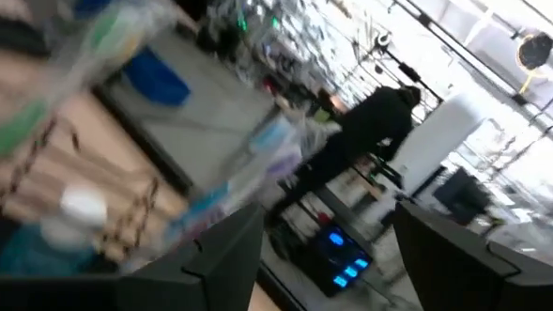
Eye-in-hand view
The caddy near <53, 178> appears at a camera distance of 28.8 centimetres.
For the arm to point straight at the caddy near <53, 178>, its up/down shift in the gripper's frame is 6.0 centimetres down.
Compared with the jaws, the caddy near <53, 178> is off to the left.
